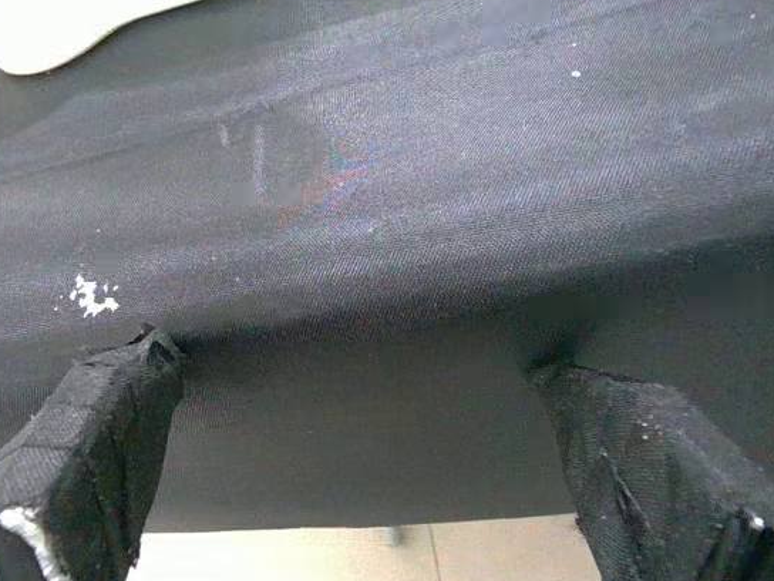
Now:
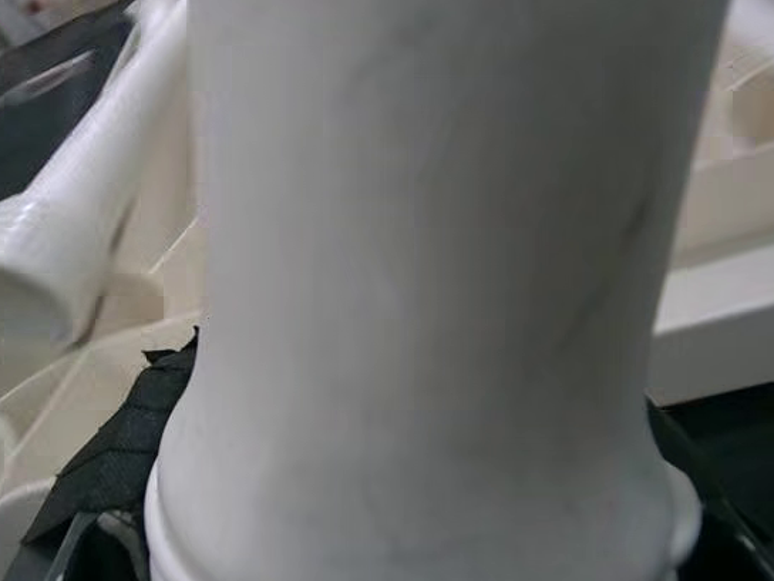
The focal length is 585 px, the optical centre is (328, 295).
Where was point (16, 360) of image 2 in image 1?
out of view
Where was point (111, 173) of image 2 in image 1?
out of view
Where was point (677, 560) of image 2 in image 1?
out of view
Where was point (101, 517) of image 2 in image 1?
on the gripper
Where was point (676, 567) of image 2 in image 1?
out of view
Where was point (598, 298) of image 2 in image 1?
out of view
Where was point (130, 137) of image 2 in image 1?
out of view
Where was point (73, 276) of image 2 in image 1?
out of view
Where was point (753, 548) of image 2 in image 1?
out of view
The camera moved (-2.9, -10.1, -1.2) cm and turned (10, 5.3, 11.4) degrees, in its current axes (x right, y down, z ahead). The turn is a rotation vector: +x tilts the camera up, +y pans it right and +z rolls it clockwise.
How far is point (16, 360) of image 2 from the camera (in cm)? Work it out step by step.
Same point in image 1: out of view, so can't triangulate
Depth by eye: about 20.1 cm
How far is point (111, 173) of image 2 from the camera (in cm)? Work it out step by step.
Same point in image 1: out of view, so can't triangulate
Depth by eye: about 21.8 cm
